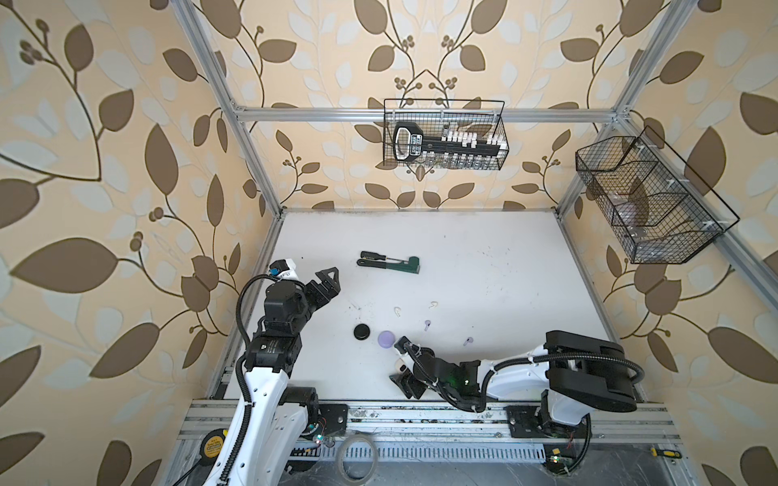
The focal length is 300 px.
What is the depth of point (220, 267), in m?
0.90
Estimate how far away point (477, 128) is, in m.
0.96
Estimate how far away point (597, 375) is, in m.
0.46
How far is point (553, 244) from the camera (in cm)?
112.8
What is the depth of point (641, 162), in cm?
80.0
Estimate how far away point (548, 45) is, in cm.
79.4
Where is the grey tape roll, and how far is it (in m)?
(357, 438), 0.695 m
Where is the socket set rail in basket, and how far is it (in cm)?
(452, 147), 84.6 cm
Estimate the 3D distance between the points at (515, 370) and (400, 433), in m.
0.39
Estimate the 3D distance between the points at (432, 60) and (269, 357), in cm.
83.0
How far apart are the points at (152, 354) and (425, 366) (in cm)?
60.2
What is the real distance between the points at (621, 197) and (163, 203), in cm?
118.3
